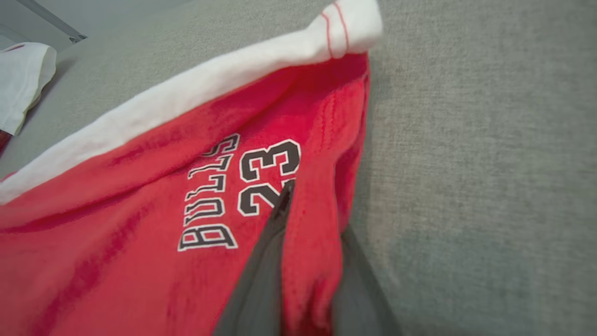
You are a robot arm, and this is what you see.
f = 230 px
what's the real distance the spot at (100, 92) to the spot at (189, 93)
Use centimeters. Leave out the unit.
19.0
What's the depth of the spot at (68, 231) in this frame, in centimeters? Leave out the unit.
12.7
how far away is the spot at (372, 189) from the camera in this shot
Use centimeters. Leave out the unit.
9.0
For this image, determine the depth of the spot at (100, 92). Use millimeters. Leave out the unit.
210
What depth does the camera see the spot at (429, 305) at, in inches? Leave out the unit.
2.8
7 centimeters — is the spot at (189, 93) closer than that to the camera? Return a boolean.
False
